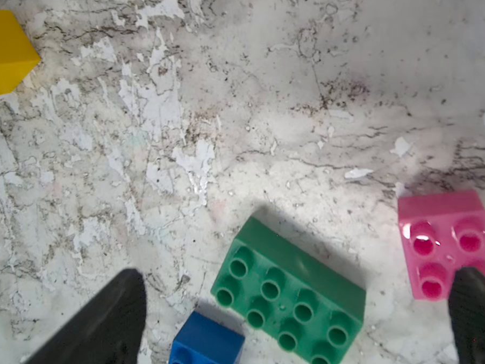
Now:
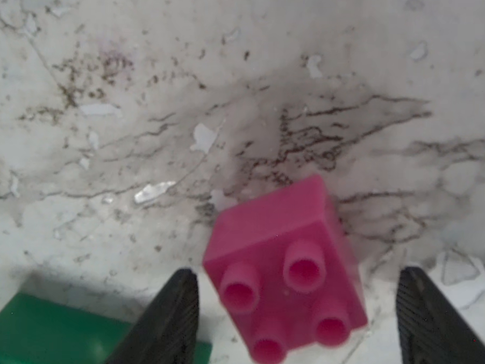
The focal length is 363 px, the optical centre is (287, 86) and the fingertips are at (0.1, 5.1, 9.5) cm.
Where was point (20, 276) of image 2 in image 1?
[256, 206]
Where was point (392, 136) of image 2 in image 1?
out of view
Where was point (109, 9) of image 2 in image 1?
[365, 57]
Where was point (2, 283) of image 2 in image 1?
[243, 207]
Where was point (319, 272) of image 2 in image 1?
[479, 246]
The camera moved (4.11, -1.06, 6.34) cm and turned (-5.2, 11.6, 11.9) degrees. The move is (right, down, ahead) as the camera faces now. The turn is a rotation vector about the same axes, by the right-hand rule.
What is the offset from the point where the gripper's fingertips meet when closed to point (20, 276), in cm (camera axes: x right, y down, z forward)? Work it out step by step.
Same point in image 1: (256, 206)
Lens distortion: small
Corrected for the turn = (256, 206) rotated by (5.2, -11.6, -11.9) degrees = (205, 185)
Disparity in x = 205 − 20 = 185 px
Pixels from centre = 205 − 287 = -82 px
Depth = (focal length × move right − pixels from centre × move ahead) ÷ disparity = (363 × 4.11 − (-82) × 6.34) ÷ 185 = (1491.93 − (-519.88)) ÷ 185 = 2011.81 ÷ 185 = 10.9 cm
Right of the camera ≈ -8.1 cm
Down from the camera ≈ 5.3 cm
From the fingertips = (right, down, depth) − fingertips = (-8.1, 5.3, 10.9) − (0.1, 5.1, 9.5) = (-8.2, 0.2, 1.4) cm
Is that point where the fingertips would close? no
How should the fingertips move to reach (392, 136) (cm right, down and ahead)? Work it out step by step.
Same point in image 1: out of view, so can't triangulate
Depth ≈ 9.6 cm
Right of the camera = (x − centre x) × depth ÷ focal length = (392 − 287) × 9.6 ÷ 363 = 2.8 cm
Down from the camera = (y − centre y) × depth ÷ focal length = (136 − 86) × 9.6 ÷ 363 = 1.3 cm
From the fingertips = (right, down, depth) − fingertips = (2.8, 1.3, 9.6) − (0.1, 5.1, 9.5) = (2.7, -3.8, 0.1) cm
Is that point where the fingertips would close? no
